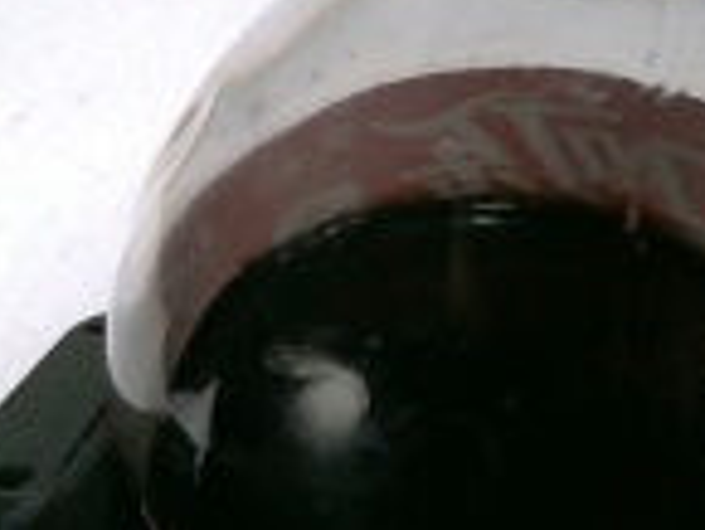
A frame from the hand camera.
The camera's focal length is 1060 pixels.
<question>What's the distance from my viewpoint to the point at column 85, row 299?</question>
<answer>Maybe 26.1 cm.</answer>
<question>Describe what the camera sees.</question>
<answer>This is a blurry close-up of a rounded object with a whitish outer part, a reddish band with pale, hard-to-read lettering, and a very dark, shiny area. A bright reflection shows on the dark area. A black piece, probably part of the gripper, is at the lower left, and the background is plain and pale.</answer>
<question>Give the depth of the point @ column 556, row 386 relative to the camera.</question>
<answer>Close to 6.3 cm.</answer>
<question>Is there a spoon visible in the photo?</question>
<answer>No, there is no spoon in view.</answer>
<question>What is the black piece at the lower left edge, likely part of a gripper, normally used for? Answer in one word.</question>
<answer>Grasping</answer>
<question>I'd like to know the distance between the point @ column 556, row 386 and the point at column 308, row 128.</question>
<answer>2.3 cm</answer>
